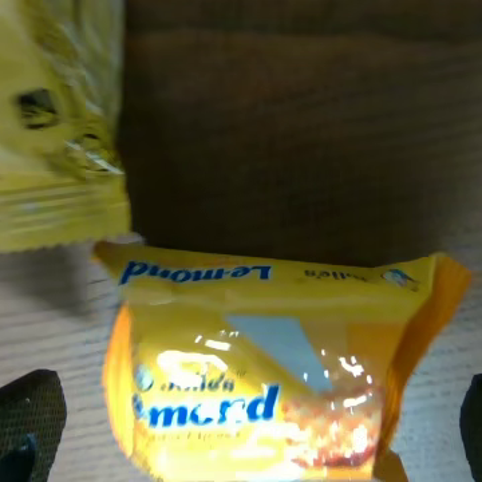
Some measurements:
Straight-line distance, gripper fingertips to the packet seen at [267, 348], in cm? About 1.6cm
